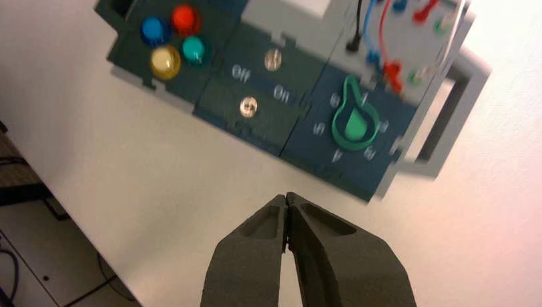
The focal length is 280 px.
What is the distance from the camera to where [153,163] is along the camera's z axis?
1.224ft

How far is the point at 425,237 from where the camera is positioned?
1.166 feet

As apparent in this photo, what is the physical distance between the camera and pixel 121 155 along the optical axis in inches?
14.78

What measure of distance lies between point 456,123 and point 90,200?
1.460 feet

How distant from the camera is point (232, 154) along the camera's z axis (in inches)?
14.47

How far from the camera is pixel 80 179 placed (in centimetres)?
38.0

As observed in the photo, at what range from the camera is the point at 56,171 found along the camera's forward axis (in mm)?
382

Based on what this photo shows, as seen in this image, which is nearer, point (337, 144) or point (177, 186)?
point (337, 144)

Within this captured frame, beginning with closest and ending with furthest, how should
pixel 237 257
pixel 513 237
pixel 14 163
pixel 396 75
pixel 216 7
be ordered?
pixel 237 257 < pixel 396 75 < pixel 216 7 < pixel 513 237 < pixel 14 163

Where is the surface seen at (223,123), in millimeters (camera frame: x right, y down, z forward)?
(-47, -30, 284)

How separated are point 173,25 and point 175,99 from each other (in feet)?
0.246

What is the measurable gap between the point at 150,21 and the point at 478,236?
1.480 ft

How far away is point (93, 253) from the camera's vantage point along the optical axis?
0.556 m

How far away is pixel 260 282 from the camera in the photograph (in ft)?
0.228

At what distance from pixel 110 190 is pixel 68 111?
12.3 cm

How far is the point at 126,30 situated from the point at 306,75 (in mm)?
191

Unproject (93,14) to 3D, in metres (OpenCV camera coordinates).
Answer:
(-0.237, -0.186, 0.374)

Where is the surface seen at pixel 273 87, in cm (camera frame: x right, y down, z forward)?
(0.2, -6.5, 28.1)

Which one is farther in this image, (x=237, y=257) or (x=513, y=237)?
(x=513, y=237)

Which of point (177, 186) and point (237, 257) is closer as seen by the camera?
point (237, 257)

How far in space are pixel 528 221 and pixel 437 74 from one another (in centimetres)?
23.6

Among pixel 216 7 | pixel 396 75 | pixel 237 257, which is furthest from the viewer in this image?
pixel 216 7

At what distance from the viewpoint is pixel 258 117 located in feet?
0.925
